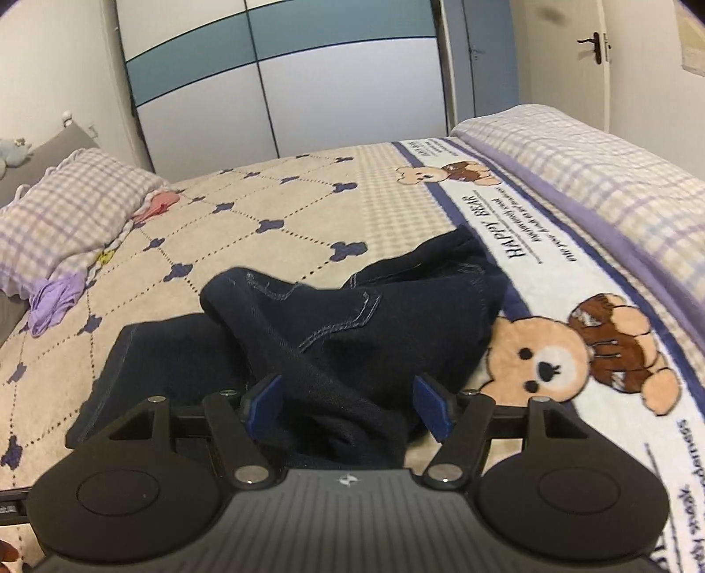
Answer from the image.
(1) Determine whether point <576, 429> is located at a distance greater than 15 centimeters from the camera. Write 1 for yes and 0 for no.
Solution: 0
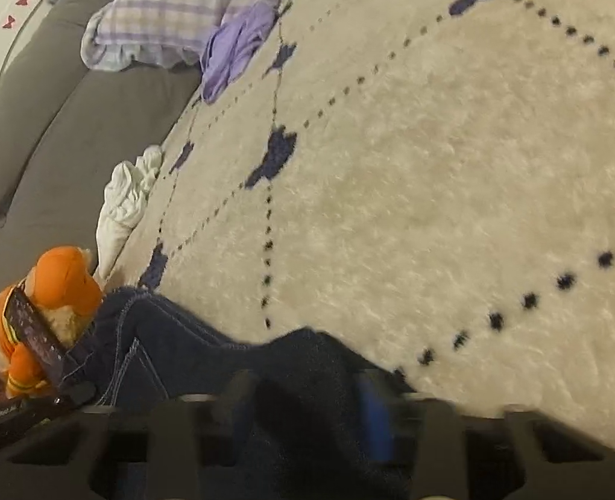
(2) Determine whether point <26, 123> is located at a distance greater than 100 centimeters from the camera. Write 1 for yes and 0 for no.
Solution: 0
